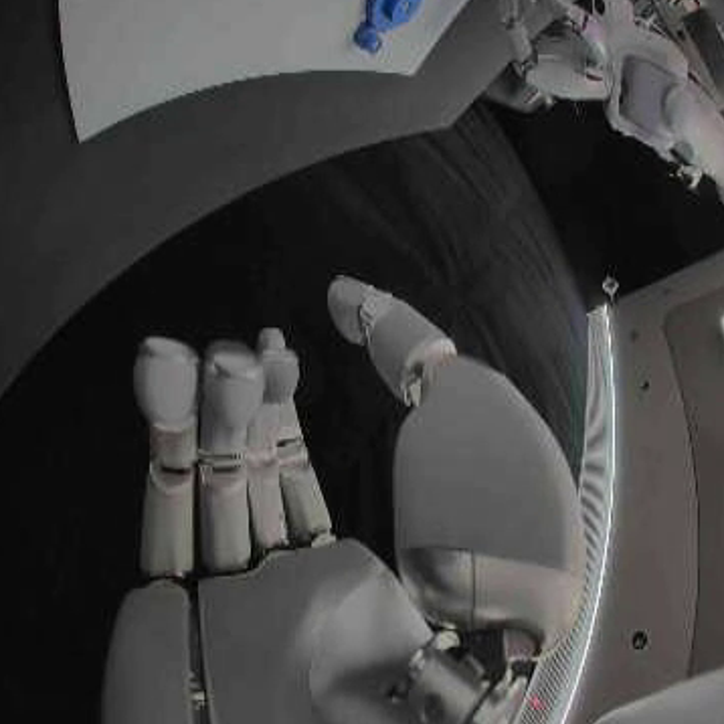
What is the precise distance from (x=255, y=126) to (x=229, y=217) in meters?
0.113

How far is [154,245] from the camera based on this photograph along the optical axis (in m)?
0.217

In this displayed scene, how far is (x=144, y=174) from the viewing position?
0.476ft

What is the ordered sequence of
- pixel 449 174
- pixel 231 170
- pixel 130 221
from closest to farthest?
pixel 130 221 < pixel 231 170 < pixel 449 174

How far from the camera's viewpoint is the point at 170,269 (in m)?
0.241

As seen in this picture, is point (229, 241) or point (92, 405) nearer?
point (92, 405)

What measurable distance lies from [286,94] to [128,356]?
0.254m

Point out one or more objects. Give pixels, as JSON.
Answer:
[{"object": "board", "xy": [203, 5]}]

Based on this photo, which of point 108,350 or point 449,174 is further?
point 449,174

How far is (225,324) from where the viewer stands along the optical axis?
11.36 inches

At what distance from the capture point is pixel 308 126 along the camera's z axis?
10.61 inches

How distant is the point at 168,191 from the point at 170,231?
5.5 cm

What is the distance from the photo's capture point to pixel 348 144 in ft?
1.274

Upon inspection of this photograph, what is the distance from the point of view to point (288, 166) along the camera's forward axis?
315 millimetres

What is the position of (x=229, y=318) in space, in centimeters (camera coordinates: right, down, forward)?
(-15.3, -4.3, 29.2)

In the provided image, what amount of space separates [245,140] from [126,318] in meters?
0.184

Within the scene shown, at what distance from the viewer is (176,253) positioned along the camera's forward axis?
246mm

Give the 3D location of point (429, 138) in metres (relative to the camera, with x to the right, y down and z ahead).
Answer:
(0.175, -0.444, 0.587)
